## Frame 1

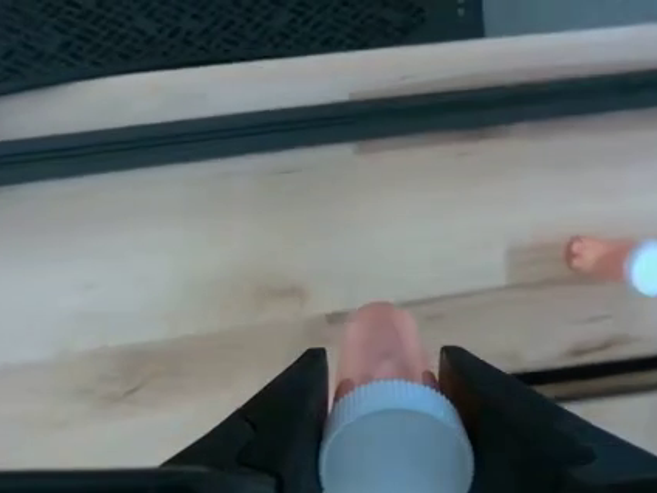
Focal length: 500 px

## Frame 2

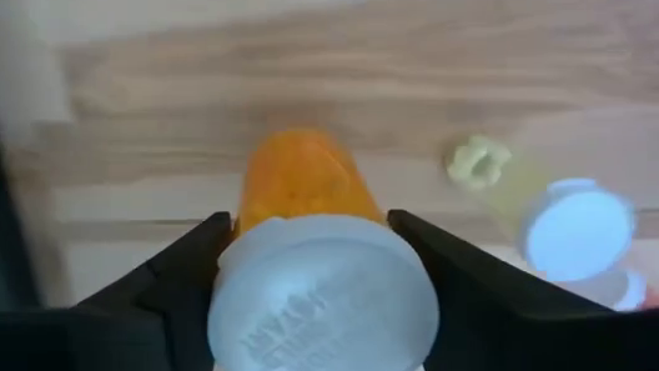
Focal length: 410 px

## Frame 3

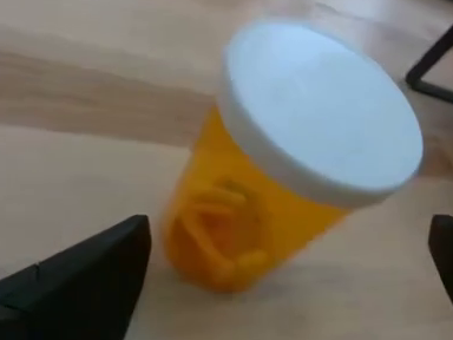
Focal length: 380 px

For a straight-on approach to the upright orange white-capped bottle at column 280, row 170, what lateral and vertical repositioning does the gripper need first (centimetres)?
0.5 to the left / 3.1 up
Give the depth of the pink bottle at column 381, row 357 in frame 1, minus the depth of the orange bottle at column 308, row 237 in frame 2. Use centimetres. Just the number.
3.2
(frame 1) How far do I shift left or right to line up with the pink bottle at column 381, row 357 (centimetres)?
0.1 to the left
